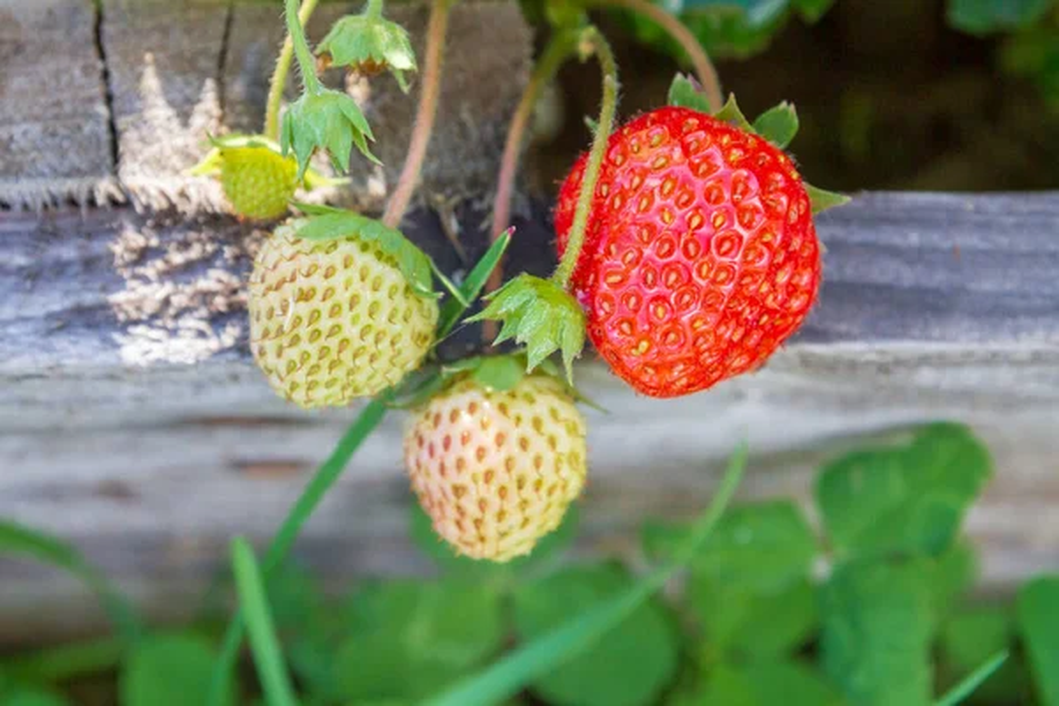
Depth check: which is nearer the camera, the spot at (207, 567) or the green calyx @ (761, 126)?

green calyx @ (761, 126)

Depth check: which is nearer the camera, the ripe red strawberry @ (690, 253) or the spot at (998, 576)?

ripe red strawberry @ (690, 253)

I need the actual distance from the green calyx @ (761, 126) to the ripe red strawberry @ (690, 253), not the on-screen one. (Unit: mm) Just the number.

26

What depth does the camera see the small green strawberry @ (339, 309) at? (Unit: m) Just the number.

0.206

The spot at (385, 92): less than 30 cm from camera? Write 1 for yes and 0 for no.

1

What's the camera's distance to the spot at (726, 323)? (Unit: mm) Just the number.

207

